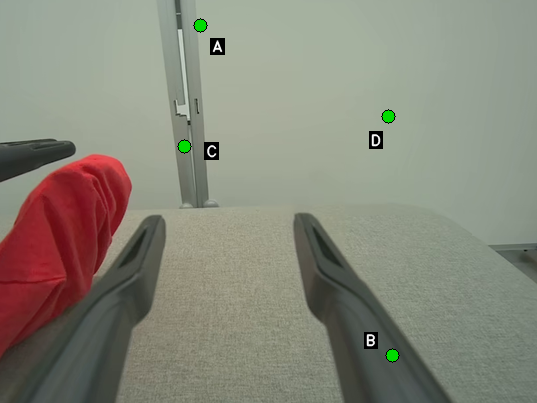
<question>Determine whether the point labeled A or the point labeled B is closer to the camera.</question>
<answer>the point labeled B</answer>
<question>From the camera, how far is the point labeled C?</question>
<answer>~0.735 meters</answer>
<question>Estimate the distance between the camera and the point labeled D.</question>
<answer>~0.773 meters</answer>
